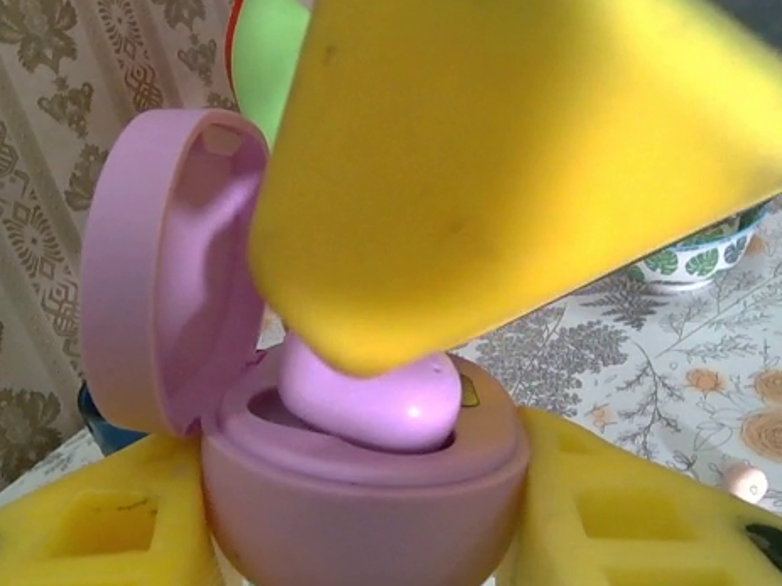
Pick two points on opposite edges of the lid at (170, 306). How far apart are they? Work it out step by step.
Actual size ≈ 3.5 cm
Endpoints: (168, 429), (175, 110)
Size in the image = √((175 − 168)² + (429 − 110)²) = 319 px
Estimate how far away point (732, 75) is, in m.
0.036
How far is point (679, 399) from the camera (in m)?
0.383
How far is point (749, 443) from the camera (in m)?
0.342
